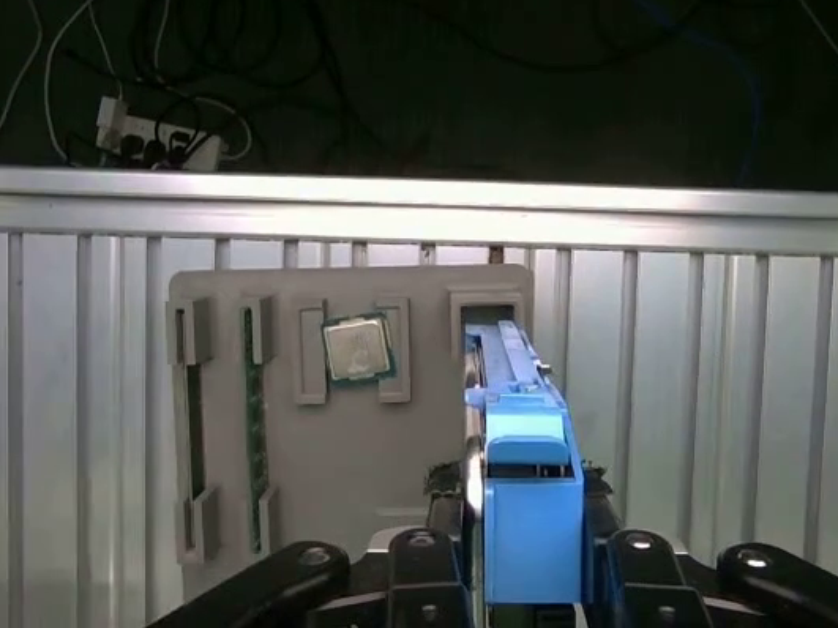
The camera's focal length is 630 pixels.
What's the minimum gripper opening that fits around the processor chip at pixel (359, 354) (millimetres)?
Probably around 34 mm.
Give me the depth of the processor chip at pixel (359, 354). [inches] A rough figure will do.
I'd estimate 14 in.
